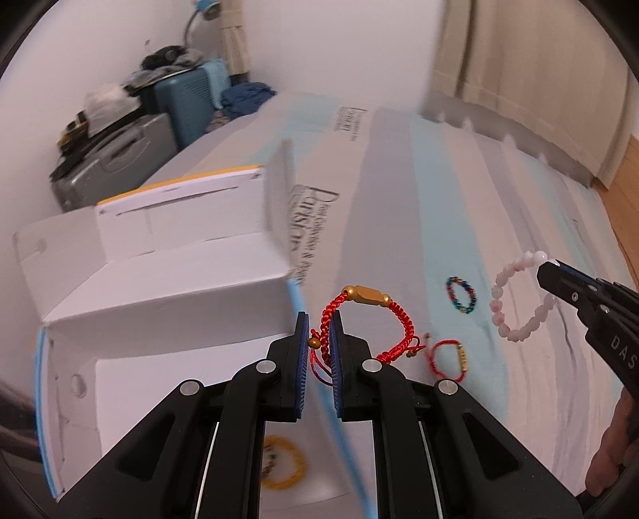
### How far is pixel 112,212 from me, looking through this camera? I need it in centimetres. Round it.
Pixel 112,212 sits about 33cm away.

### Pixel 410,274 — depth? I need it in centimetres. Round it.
About 38cm from the camera.

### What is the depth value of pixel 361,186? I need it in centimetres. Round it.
About 55cm from the camera.

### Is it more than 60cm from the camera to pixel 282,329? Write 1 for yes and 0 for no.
0

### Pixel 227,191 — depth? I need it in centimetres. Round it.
I'd say 39cm.

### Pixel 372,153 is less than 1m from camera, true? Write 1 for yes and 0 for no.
1

